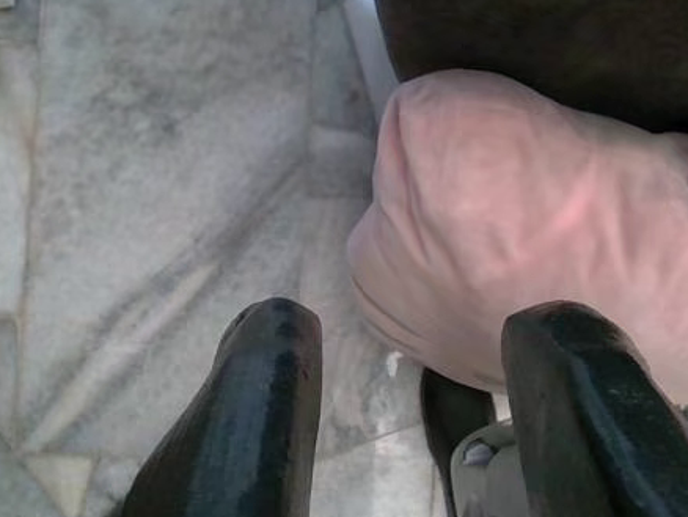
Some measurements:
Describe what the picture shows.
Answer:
Two dark gripper fingers point over a grey marble floor, with a rounded pink fabric-covered form on the right and a dark shoe-like object below it.
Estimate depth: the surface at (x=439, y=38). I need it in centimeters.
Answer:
Estimated at 33.1 cm.
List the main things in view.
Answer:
Marble floor, pink fabric, black shoe-like object, dark brown surface, gripper fingers
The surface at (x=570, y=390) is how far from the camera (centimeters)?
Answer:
7.0 cm.
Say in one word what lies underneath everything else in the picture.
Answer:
Floor
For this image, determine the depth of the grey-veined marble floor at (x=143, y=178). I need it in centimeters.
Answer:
67.2 cm.
